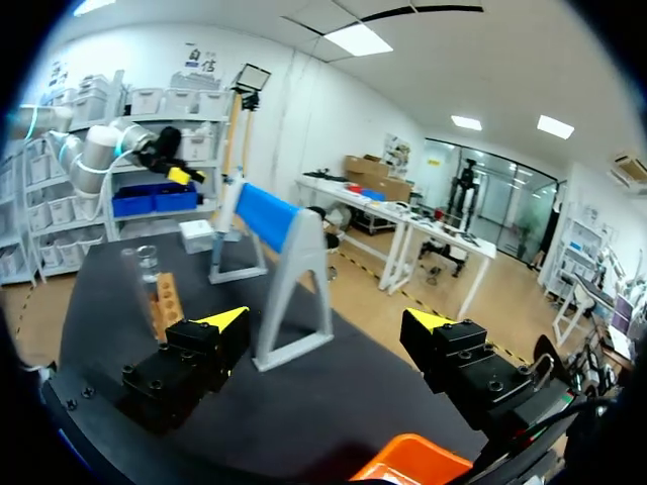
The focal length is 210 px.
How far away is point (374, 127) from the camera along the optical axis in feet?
11.93

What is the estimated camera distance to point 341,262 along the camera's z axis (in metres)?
2.41

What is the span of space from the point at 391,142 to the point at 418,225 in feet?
10.66

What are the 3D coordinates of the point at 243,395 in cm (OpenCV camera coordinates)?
(-13.2, 25.0, 24.5)

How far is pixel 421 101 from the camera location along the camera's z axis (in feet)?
10.50

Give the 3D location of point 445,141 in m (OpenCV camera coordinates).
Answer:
(3.174, -2.535, 4.734)

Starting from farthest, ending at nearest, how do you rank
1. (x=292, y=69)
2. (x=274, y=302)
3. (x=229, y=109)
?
(x=292, y=69) > (x=229, y=109) > (x=274, y=302)

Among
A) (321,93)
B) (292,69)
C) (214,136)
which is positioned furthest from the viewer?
(321,93)

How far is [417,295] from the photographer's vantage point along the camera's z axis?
1.96m

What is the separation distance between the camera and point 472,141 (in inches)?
162.78

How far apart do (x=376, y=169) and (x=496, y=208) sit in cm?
331.9

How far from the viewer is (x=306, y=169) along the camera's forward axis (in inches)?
118.82

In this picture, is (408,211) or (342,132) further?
(342,132)

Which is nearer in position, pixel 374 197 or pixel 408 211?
pixel 408 211

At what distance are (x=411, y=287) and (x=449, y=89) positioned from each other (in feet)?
9.67

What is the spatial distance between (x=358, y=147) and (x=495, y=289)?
3232 millimetres

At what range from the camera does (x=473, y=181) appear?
2388 mm

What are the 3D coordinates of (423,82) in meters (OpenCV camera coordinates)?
(1.451, -2.338, 2.386)

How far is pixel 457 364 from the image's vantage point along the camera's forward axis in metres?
0.06

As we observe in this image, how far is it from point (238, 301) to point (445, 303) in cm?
206.2

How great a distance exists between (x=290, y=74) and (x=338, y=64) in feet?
2.70

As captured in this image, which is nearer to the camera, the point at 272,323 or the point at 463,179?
the point at 272,323

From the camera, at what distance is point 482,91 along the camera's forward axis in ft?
6.10
